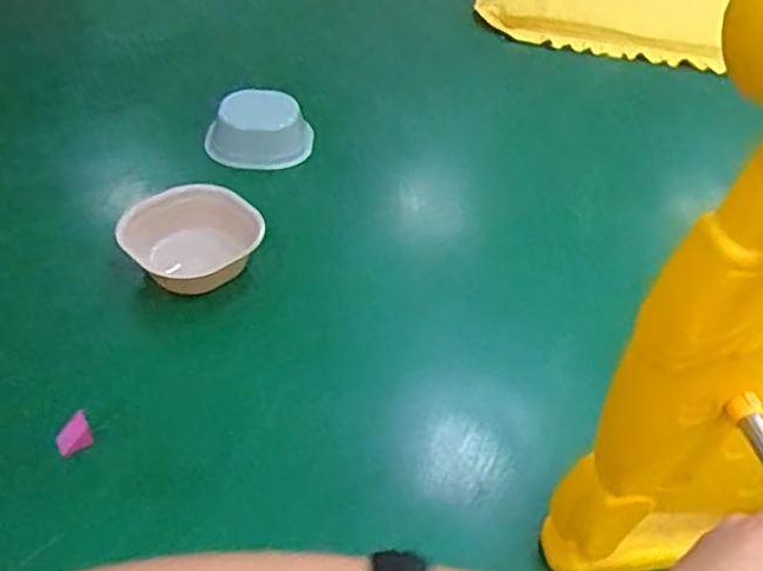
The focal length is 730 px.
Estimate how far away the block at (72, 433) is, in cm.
107.9
